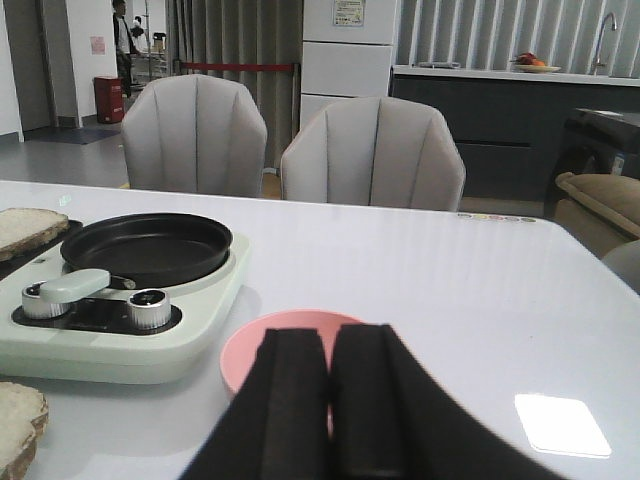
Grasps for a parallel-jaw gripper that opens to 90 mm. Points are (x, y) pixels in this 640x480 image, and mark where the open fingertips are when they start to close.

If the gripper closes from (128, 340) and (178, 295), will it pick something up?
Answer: Yes

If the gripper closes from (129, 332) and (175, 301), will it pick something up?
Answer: Yes

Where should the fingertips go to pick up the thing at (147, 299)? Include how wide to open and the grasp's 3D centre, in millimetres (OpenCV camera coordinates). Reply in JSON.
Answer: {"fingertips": [[113, 319], [184, 310]], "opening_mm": 53, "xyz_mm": [-133, 69, 392]}

